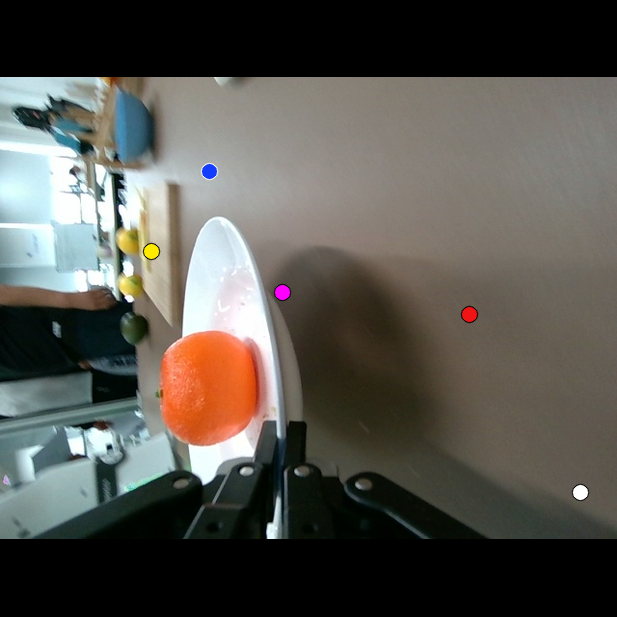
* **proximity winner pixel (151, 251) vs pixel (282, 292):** Pixel (282, 292)
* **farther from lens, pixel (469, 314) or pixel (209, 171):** Pixel (209, 171)
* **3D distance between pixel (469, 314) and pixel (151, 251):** 73.3cm
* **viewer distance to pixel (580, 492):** 12.0cm
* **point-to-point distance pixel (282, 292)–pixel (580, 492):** 21.6cm
